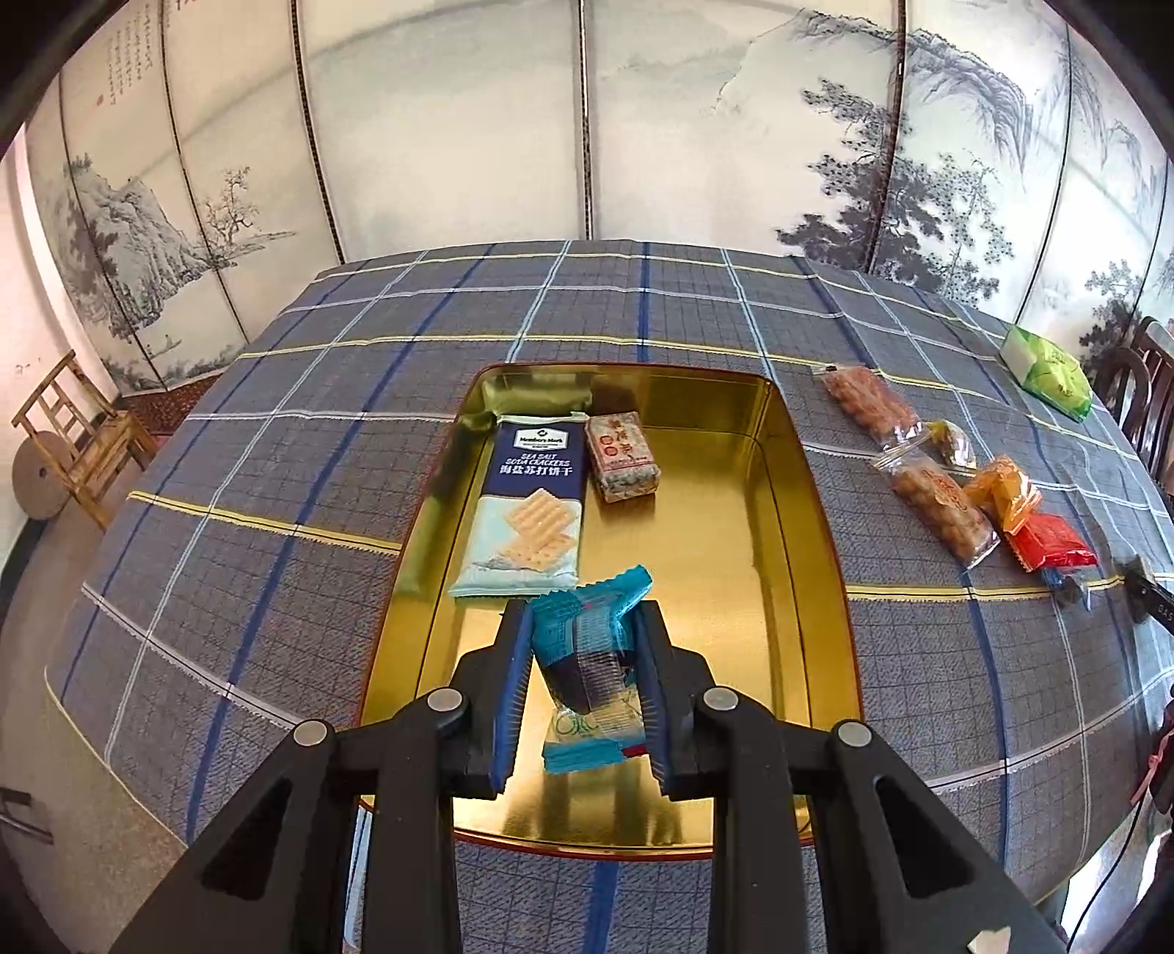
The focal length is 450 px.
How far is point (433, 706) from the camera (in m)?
0.073
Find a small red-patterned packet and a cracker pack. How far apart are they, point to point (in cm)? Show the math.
Small red-patterned packet: pixel (625, 468), depth ~ 23.5 cm
Cracker pack: pixel (523, 541), depth ~ 21.5 cm
Gap across the image ~ 6.2 cm
Depth gap = 23.5 - 21.5 = 2.0 cm
Total distance = sqrt(gap across the image**2 + depth gap**2) = sqrt(6.2**2 + 2.0**2) = 6.5 cm
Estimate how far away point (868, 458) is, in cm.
26.9
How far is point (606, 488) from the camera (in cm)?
23.5
